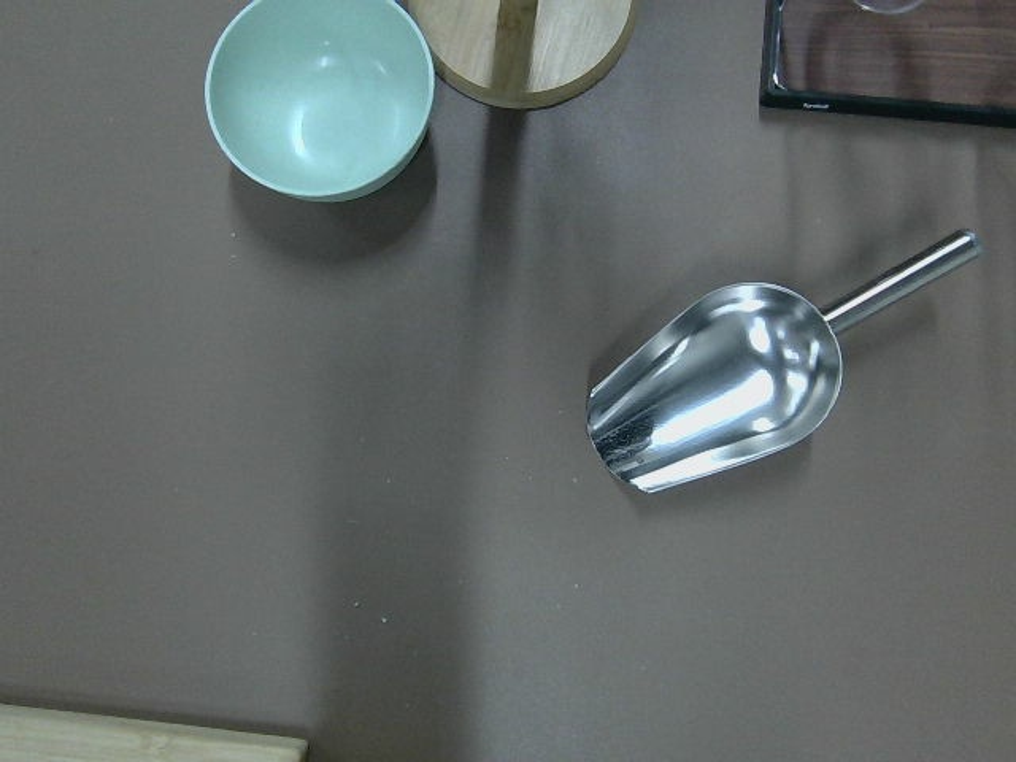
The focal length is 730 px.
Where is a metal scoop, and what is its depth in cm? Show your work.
Location: (735, 381)
Edges: (764, 284), (817, 425)
Apparent span = sqrt((817 - 764)^2 + (425 - 284)^2) = 151 px
Physical span: about 8.6 cm
Depth = focal length * physical span / apparent span = 730 * 8.6 / 151 = 41.6 cm
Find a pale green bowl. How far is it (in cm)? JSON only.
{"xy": [319, 86], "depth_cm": 47.5}
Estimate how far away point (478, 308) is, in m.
0.465
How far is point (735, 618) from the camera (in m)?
0.438
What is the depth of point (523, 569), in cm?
44.5
